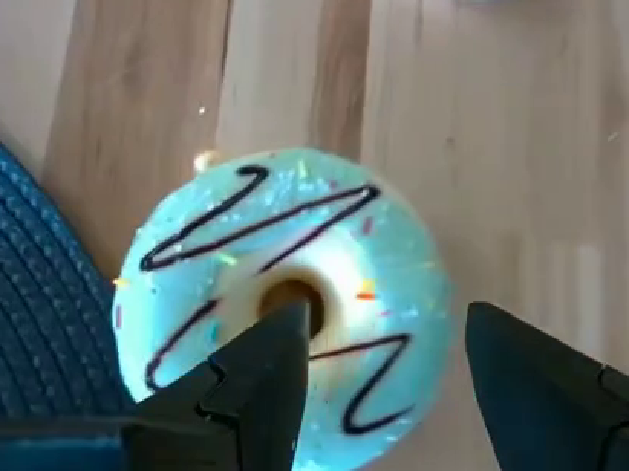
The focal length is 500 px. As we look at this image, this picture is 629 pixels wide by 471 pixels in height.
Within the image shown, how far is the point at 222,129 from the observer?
0.15m

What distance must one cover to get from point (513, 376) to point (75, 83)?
0.457ft

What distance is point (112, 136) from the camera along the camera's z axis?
147 millimetres

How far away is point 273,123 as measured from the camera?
156mm

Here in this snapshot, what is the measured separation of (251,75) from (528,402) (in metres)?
0.12

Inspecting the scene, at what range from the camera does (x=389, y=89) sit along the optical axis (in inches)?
6.47

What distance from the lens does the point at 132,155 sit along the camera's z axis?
0.482ft

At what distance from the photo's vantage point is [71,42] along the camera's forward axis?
0.15 m

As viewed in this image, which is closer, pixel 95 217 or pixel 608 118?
pixel 95 217

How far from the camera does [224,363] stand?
0.246 feet

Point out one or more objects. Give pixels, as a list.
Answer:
- green-white iced donut (282, 305)

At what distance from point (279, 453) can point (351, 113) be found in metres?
0.11

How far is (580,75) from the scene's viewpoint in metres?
0.18

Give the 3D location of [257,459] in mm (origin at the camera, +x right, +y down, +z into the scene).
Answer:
(-7, 29, 65)

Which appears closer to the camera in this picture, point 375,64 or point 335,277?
point 335,277

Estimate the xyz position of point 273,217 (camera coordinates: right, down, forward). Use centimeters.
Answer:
(-0.9, -0.4, 11.1)
